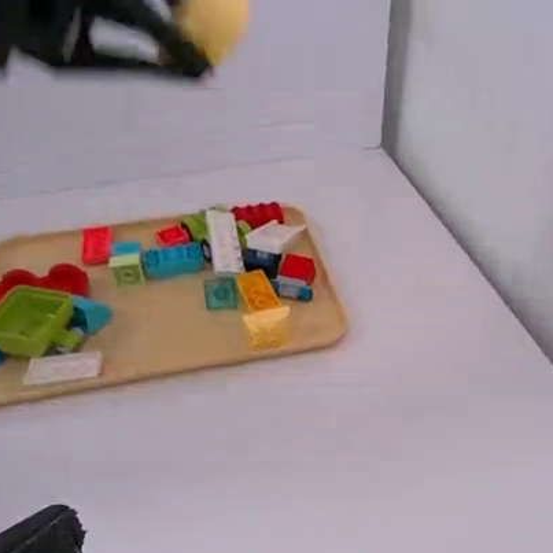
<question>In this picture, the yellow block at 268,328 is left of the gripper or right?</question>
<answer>Left</answer>
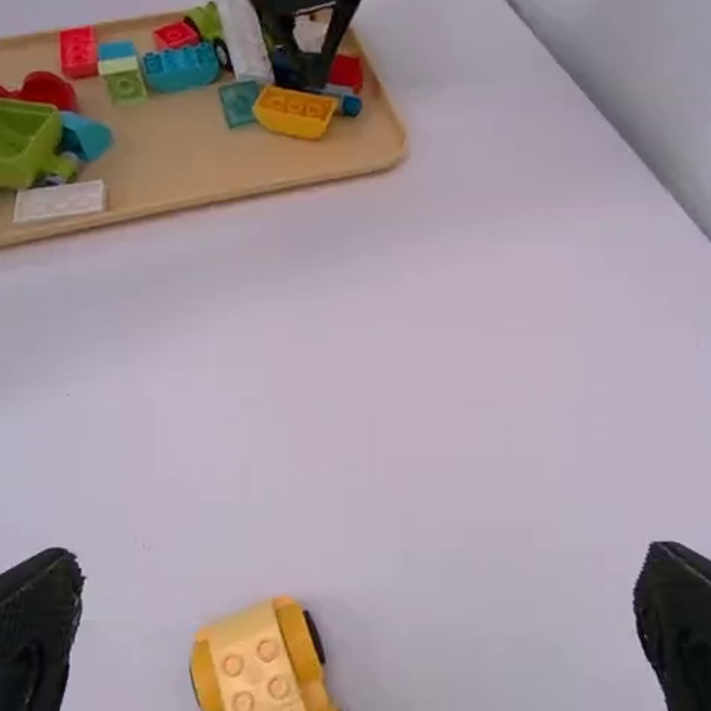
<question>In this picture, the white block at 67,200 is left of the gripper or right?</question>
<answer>Left</answer>
